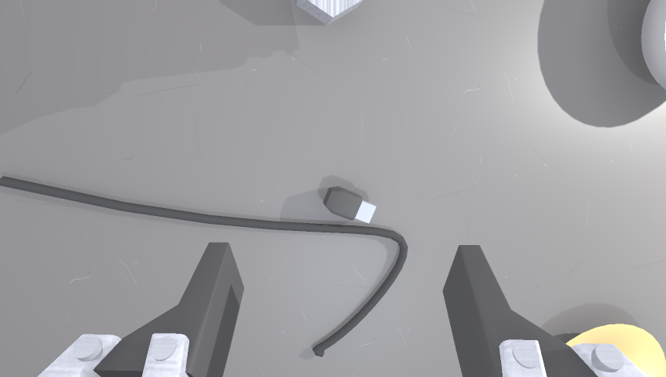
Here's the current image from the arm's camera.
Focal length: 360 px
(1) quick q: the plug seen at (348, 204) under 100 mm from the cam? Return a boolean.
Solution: False
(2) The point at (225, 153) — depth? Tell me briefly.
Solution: It's 232 mm away.
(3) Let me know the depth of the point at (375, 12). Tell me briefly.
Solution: Maybe 231 mm.
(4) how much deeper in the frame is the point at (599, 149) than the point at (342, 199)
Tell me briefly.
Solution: 49 mm.
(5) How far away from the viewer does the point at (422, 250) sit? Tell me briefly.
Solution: Estimated at 274 mm.
